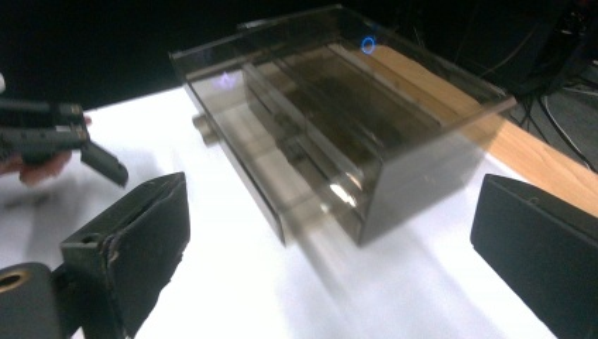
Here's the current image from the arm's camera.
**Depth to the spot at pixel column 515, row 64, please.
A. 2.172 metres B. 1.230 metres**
B

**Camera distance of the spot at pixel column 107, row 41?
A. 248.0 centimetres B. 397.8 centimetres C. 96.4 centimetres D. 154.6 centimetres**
C

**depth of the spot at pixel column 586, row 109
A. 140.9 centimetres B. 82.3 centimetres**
A

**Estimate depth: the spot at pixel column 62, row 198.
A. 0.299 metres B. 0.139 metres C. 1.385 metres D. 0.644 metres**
A

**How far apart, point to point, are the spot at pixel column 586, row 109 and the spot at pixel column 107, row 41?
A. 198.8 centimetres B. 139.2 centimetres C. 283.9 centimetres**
A

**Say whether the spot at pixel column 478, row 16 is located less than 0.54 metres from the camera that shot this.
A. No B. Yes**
A

